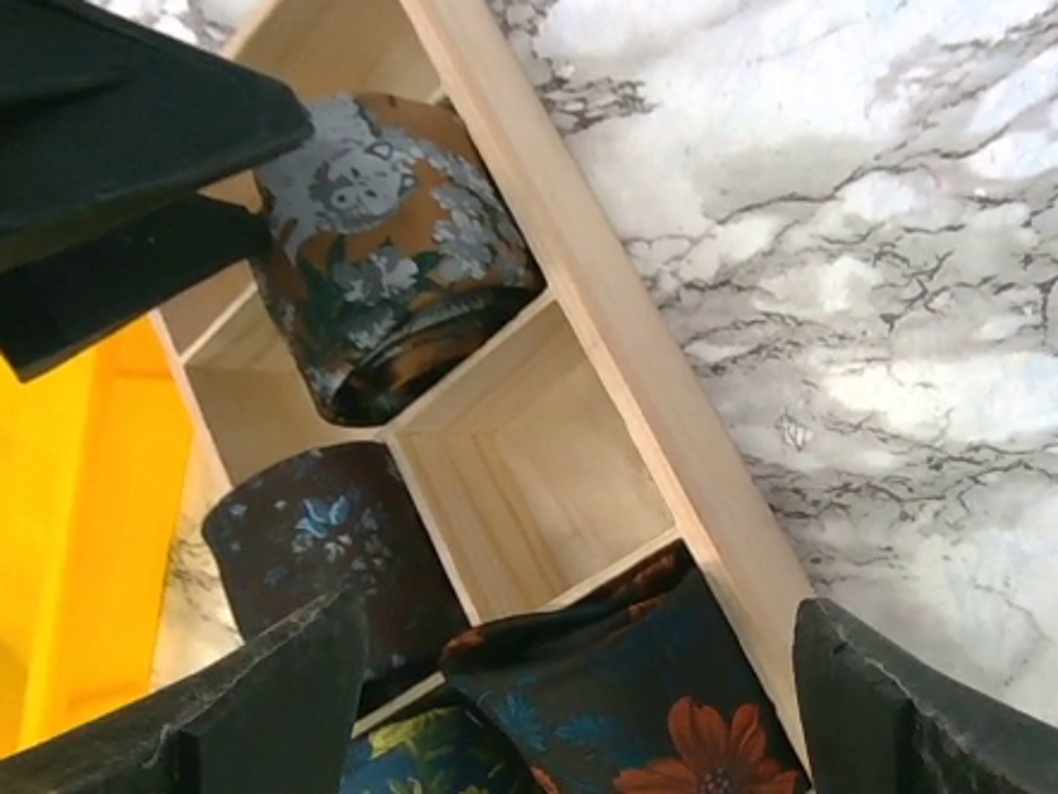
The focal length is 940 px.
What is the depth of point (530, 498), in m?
0.332
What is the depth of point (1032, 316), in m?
0.251
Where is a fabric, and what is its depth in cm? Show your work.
Position in the image: (628, 694)
Edge pixels: (547, 788), (757, 678)
Size in the image = √((757 - 547)² + (788 - 678)²) = 237 px
Physical size ≈ 5.8 cm
Distance from the camera = focal length × physical size / size in the image = 940 × 5.8 / 237 = 23.0 cm
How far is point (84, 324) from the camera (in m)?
0.255
